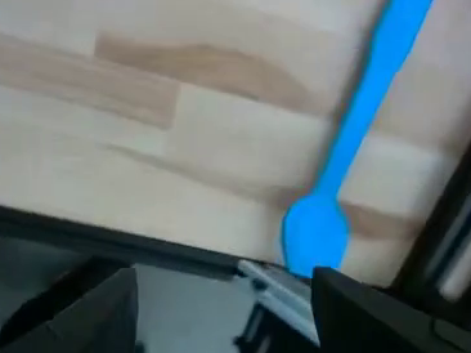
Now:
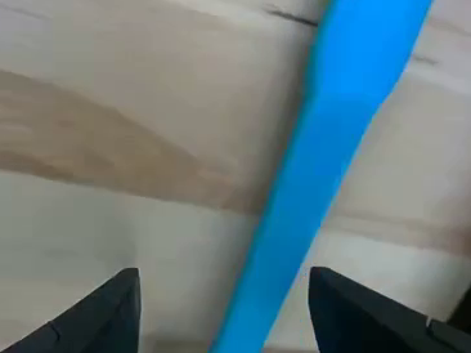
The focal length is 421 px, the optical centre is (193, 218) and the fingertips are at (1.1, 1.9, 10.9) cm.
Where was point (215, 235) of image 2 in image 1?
[316, 132]
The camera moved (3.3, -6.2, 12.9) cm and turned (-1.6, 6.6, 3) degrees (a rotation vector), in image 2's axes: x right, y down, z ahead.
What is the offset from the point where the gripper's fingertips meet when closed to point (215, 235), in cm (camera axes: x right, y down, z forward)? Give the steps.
In image 1: (316, 132)
Lens distortion: small
Corrected for the turn = (316, 132) rotated by (1.6, -6.6, -3) degrees = (261, 117)
Disparity in y = 117 - 235 = -118 px
Pixels from centre = 117 - 218 = -101 px
Depth = (focal length × move down - pixels from centre × move ahead) / disparity = (421 × (-6.2) - (-101) × 12.9) / (-118) = (-2610.2 - (-1302.9)) / (-118) = -1307.3 / (-118) = 11.1 cm
Right of the camera = (x - centre x) × depth / focal length = (215 - 193) × 11.1 / 421 = 0.6 cm
Down from the camera = (y - centre y) × depth / focal length = (235 - 218) × 11.1 / 421 = 0.4 cm
Offset = (right, down, depth) - fingertips = (0.6, 0.4, 11.1) - (1.1, 1.9, 10.9) = (-0.5, -1.5, 0.2) cm
Would the fingertips close on that exact spot? maybe
